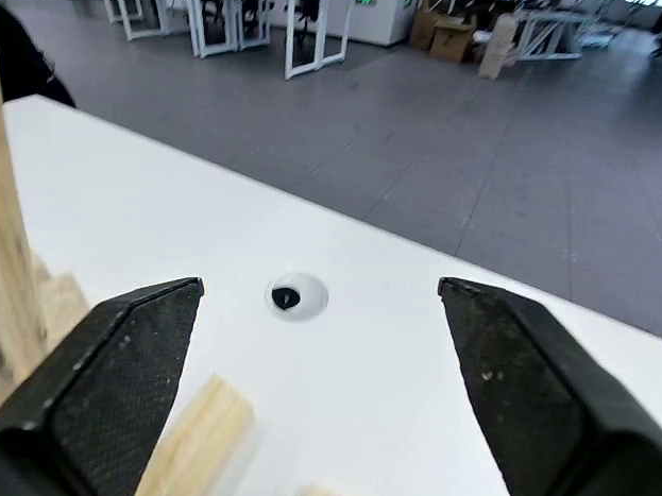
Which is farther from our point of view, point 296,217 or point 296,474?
point 296,217

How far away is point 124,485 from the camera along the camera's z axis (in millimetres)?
59

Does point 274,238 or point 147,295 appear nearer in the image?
point 147,295

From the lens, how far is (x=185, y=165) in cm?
45.9

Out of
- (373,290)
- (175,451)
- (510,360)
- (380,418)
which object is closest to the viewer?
(510,360)

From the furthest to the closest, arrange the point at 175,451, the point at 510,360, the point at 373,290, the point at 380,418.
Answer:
the point at 373,290
the point at 380,418
the point at 175,451
the point at 510,360

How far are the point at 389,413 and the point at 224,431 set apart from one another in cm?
10.9

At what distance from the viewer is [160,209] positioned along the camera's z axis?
378 mm

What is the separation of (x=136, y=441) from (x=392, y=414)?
7.50 inches

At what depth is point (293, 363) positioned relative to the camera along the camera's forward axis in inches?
9.51

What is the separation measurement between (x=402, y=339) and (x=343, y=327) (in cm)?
5.0

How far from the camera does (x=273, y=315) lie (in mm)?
274

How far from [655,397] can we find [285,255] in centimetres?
32.7

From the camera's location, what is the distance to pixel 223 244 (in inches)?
13.33

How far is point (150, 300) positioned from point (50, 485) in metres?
0.04

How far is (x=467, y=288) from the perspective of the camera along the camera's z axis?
0.281 feet

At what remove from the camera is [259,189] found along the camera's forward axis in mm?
423

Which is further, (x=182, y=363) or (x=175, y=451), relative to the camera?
(x=175, y=451)

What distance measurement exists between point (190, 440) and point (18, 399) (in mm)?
154

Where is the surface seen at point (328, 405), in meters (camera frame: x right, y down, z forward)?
(-0.001, 0.110, 0.218)

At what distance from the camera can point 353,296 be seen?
0.976ft

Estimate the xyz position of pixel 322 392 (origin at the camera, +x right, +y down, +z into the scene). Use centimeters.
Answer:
(-0.6, 10.4, 22.6)

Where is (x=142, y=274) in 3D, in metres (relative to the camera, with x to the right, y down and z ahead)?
(-0.177, 0.025, 0.299)
